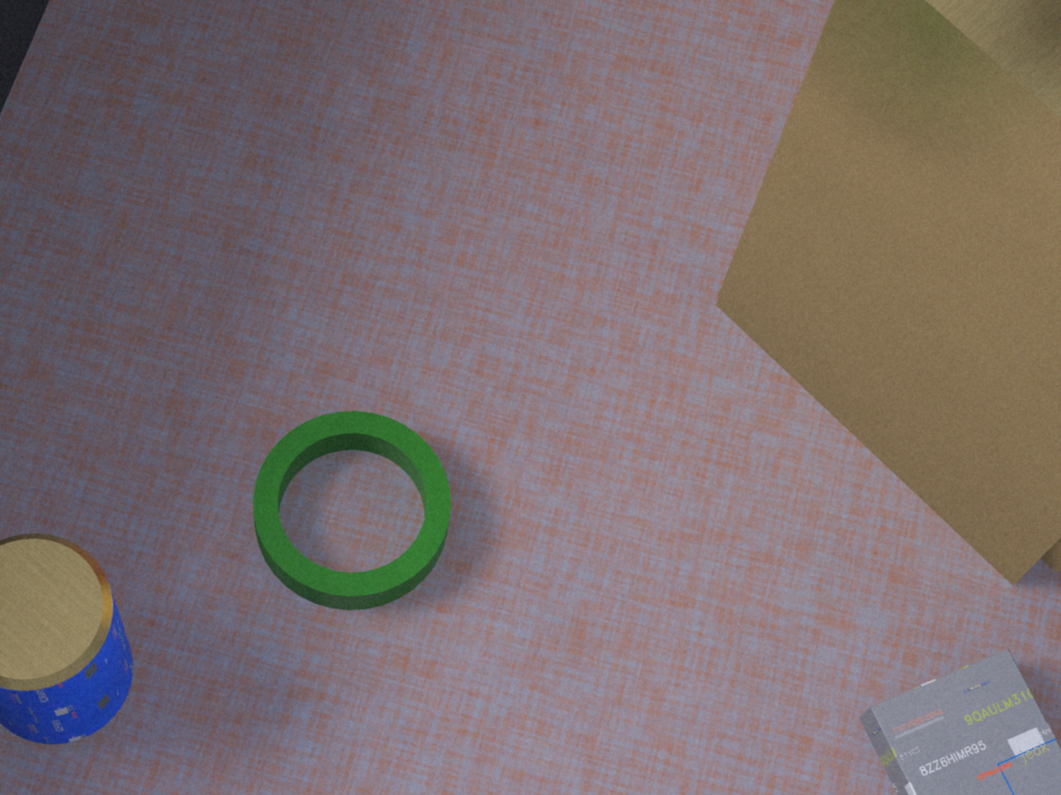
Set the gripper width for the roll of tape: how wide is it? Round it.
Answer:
10 centimetres
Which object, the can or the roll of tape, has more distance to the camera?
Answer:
the roll of tape
